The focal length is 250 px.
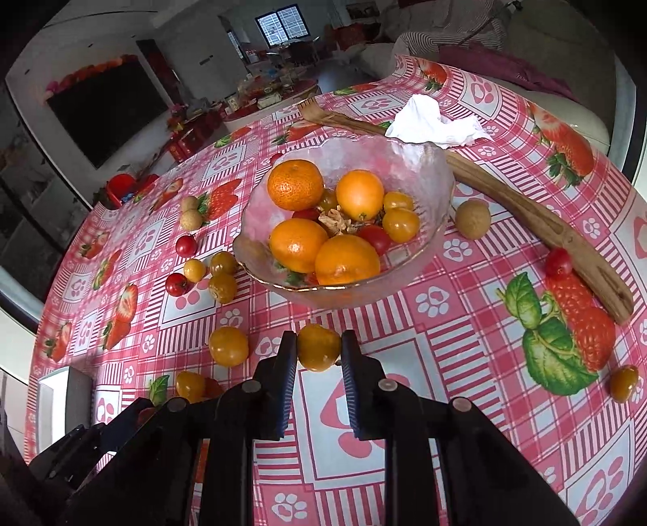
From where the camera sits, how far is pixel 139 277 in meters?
0.246

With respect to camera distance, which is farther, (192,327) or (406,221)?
(192,327)

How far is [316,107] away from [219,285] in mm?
323

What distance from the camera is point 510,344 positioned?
0.096 m

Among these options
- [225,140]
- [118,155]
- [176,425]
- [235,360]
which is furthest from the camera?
[118,155]

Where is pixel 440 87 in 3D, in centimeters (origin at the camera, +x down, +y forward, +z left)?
(-27.3, 24.9, -17.8)

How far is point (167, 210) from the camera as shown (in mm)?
323

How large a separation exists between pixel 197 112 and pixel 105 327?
3711mm

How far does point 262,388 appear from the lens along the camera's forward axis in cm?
7.4

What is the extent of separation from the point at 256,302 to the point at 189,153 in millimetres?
3106

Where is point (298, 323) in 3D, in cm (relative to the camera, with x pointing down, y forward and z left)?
(2.8, 14.6, 1.1)

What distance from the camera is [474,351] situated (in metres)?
0.103

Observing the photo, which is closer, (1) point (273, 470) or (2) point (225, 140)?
(1) point (273, 470)

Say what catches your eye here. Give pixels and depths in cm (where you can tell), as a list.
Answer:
- glass bowl (425,162)
- long wooden utensil (538,221)
- yellow cherry tomato (318,347): 11.1 cm

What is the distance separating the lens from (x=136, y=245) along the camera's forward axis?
0.992 ft

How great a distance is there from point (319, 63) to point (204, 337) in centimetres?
501.9

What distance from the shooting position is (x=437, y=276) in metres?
0.133

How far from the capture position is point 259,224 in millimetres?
153
